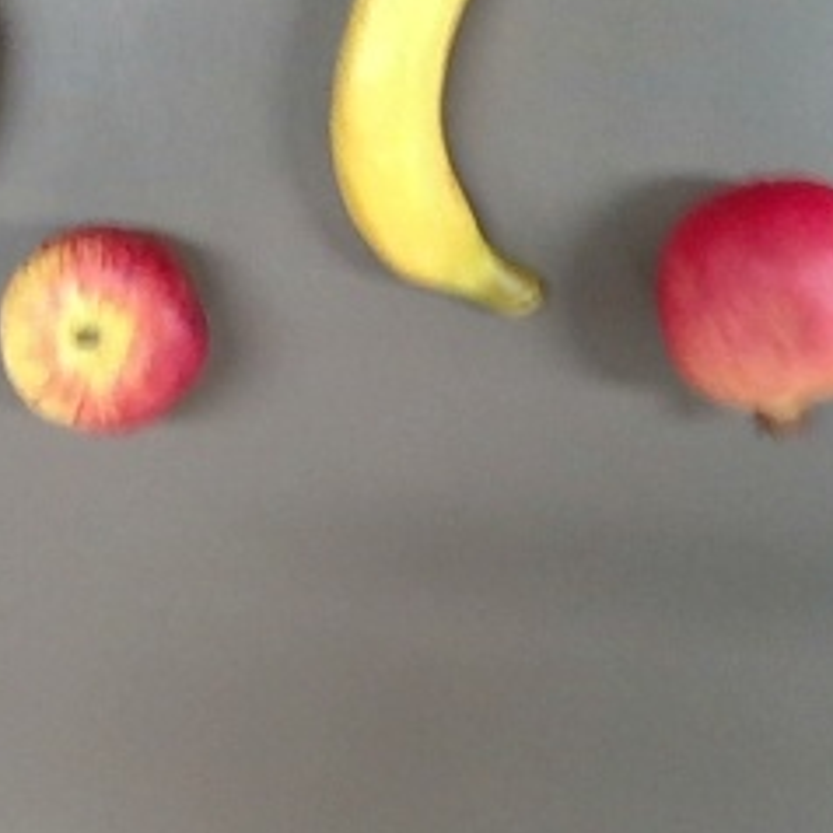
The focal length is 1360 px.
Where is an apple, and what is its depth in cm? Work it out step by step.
Position in the image: (106, 330)
Edges: (103, 225), (103, 432)
Span in pixels = 432 − 225 = 207 px
Physical span ≈ 7.0 cm
Depth = focal length × physical span ÷ span in pixels = 1360 × 7.0 ÷ 207 = 46.0 cm
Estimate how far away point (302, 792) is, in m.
0.572
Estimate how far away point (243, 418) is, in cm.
52.3
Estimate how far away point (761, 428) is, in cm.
50.6
